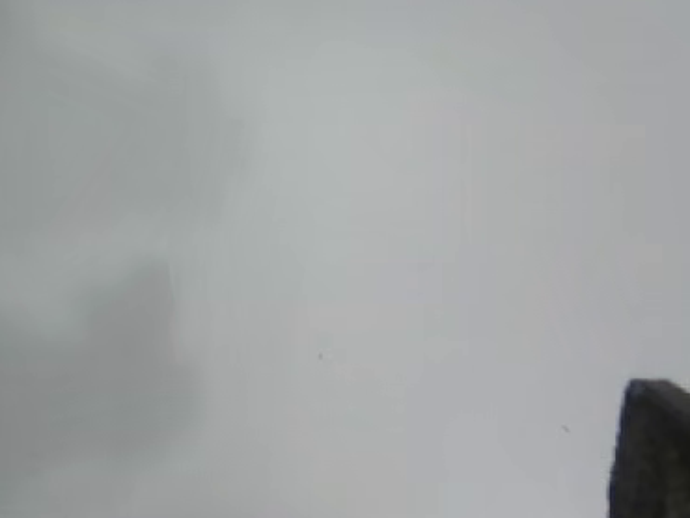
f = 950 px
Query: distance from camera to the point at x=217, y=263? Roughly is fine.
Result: 37cm.
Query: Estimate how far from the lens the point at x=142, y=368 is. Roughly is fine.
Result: 35cm, roughly.
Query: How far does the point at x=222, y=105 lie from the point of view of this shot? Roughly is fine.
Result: The point at x=222, y=105 sits about 41cm away.
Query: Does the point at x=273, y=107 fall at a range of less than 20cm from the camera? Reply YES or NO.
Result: NO
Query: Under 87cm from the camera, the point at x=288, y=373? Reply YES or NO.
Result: YES
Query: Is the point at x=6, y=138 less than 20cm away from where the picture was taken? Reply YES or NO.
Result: NO
